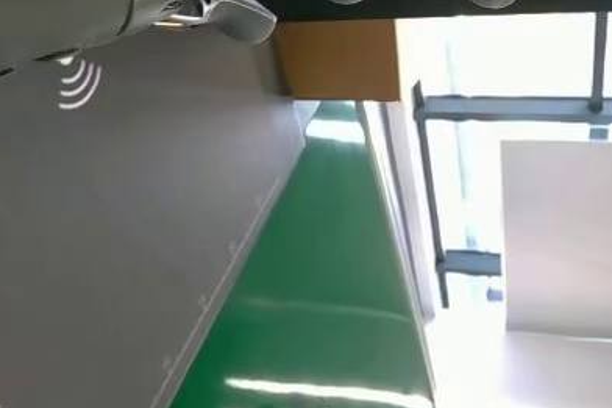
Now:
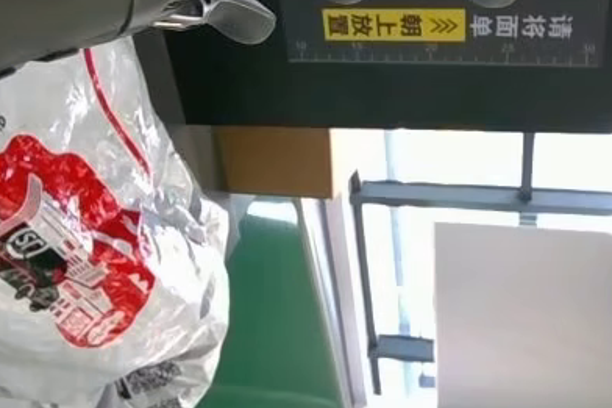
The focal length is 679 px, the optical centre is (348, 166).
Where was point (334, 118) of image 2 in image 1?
[400, 7]
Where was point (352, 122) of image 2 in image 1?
[418, 11]
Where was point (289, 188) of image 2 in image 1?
[353, 92]
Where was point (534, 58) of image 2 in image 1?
out of view
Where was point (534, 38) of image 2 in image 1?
out of view
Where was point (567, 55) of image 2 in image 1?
out of view
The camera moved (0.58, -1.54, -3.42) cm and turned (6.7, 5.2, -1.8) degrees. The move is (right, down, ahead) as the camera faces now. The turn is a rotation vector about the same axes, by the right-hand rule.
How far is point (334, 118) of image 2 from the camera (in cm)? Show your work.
Same point in image 1: (400, 7)
Lens distortion: small
With the camera's turn undone = (400, 7) rotated by (-6.7, -5.2, 1.8) degrees = (341, 90)
Disparity in y = 90 - 118 = -28 px
Pixels from centre = 90 - 166 = -76 px
Depth = (focal length * move down - pixels from centre * move ahead) / disparity = (679 * (-1.54) - (-76) * (-3.42)) / (-28) = (-1045.66 - 259.92) / (-28) = -1305.58 / (-28) = 46.6 cm
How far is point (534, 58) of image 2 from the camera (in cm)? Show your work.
Same point in image 1: out of view, so can't triangulate
Depth: about 41.4 cm
